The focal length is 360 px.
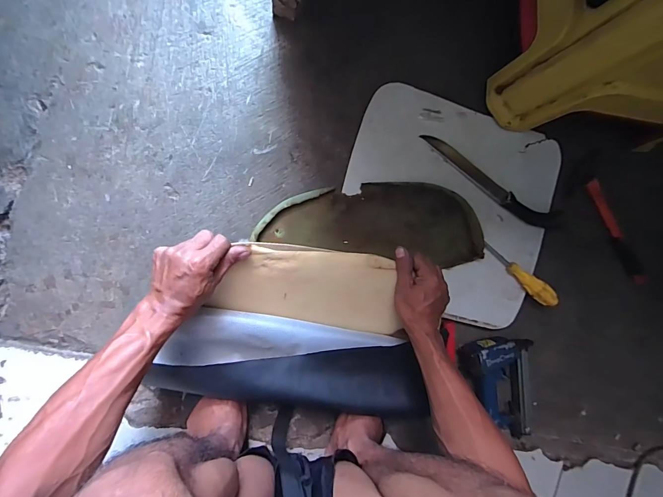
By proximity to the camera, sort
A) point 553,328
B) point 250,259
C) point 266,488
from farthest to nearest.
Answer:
point 553,328 > point 250,259 > point 266,488

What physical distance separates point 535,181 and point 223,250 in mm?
559

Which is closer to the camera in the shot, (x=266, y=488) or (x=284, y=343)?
(x=266, y=488)

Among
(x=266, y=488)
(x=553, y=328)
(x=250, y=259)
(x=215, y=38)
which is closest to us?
(x=266, y=488)

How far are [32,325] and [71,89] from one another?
1.178 ft

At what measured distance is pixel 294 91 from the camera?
1.929 ft

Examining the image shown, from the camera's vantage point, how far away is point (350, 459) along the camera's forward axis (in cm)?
49.8

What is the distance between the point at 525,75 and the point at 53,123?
2.344ft

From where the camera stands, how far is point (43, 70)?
20.43 inches

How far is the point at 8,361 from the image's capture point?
0.53m

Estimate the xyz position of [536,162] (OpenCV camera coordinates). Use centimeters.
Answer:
(37.2, -15.6, 65.0)

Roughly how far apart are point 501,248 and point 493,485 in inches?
17.78

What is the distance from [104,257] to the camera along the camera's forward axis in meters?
0.55

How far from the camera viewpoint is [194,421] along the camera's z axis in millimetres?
544

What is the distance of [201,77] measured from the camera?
0.56m

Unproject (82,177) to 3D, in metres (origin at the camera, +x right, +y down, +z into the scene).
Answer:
(-0.377, -0.107, 0.541)

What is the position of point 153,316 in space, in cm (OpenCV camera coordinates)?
(-21.6, 8.3, 43.5)

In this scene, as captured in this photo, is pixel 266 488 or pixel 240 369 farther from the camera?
pixel 240 369

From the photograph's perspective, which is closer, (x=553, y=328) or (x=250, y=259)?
(x=250, y=259)

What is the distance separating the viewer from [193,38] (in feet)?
1.82

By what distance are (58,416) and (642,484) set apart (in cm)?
109.2

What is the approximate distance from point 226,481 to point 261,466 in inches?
6.18

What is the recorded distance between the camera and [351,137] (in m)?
0.60
